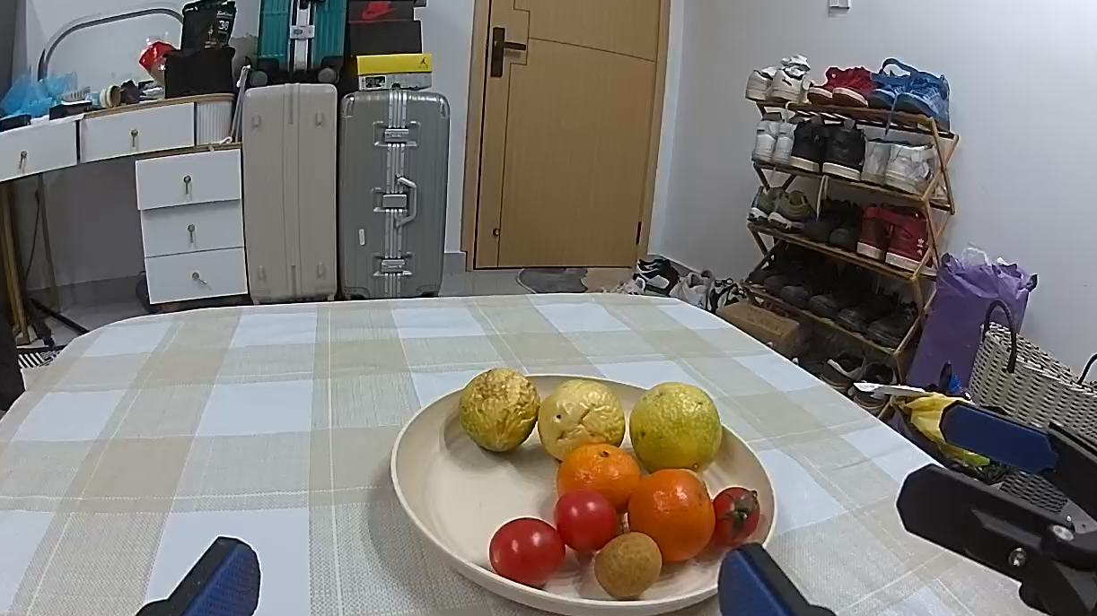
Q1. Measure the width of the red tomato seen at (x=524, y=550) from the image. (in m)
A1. 0.030

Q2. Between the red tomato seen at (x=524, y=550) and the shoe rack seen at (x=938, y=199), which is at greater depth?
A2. shoe rack

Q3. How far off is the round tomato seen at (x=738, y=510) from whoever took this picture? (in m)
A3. 0.228

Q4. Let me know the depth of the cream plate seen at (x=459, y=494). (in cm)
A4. 30.0

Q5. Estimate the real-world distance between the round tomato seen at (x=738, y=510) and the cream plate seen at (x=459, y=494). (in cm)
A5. 14.8

